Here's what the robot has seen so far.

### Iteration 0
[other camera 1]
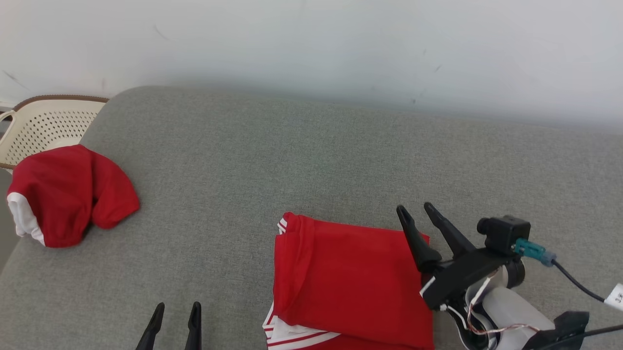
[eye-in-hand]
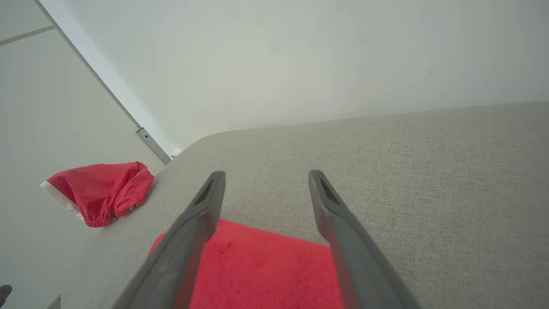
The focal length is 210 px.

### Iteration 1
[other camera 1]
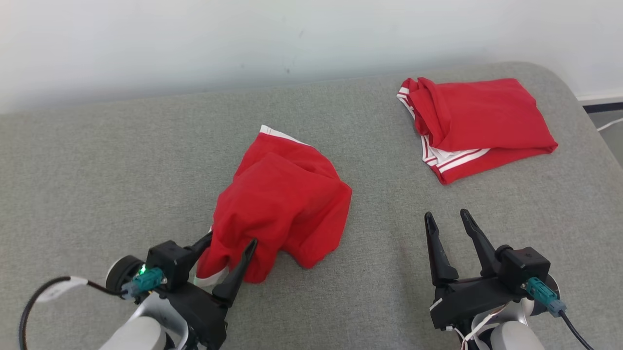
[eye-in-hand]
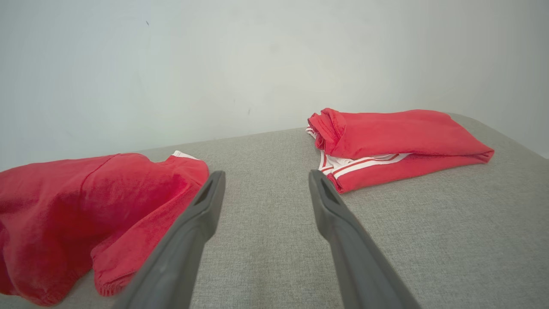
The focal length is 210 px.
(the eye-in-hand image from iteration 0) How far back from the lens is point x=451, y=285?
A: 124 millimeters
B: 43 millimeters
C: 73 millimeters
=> A
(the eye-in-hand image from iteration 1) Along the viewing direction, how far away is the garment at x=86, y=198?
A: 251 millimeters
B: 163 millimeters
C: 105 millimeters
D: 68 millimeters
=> B
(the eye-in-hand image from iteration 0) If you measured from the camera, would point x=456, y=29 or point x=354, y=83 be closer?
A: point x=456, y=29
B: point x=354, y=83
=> A
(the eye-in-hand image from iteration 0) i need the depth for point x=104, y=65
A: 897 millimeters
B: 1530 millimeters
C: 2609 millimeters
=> A
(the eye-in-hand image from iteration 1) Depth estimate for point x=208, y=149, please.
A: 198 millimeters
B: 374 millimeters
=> B
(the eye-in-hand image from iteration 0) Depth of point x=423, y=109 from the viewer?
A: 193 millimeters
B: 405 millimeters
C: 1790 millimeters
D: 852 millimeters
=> B
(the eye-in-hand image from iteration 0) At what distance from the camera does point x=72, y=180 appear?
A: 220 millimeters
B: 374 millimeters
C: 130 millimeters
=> B
